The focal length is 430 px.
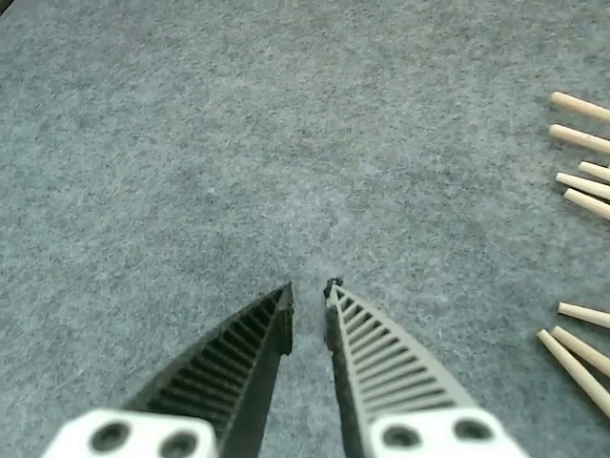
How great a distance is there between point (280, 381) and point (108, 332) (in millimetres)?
94

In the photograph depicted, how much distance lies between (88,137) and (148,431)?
0.872 feet

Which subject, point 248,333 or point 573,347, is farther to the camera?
point 573,347

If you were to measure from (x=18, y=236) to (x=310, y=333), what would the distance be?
195 mm

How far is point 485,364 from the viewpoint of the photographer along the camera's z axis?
17.0 cm

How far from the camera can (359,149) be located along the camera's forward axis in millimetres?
232

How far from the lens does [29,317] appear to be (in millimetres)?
233

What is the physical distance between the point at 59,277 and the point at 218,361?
0.186 m

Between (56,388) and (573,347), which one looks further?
(56,388)

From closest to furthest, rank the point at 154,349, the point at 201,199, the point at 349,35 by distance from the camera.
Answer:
the point at 154,349
the point at 201,199
the point at 349,35

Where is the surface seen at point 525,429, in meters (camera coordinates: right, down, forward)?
(0.080, 0.073, 0.157)

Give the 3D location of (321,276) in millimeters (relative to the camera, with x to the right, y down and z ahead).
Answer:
(8, 23, 204)

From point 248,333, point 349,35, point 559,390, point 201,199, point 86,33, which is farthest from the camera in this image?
point 86,33

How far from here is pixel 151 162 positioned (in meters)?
0.266

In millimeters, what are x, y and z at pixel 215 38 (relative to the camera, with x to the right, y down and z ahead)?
(-63, -134, 308)

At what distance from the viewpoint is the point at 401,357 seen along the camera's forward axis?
100mm

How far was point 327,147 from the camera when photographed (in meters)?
0.238

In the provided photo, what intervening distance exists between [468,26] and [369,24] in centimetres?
6.0

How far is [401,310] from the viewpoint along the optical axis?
0.187 m

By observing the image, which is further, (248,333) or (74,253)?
(74,253)

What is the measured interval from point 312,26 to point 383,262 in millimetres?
179

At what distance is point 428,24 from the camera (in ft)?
0.866

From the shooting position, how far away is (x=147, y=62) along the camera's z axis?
314 mm
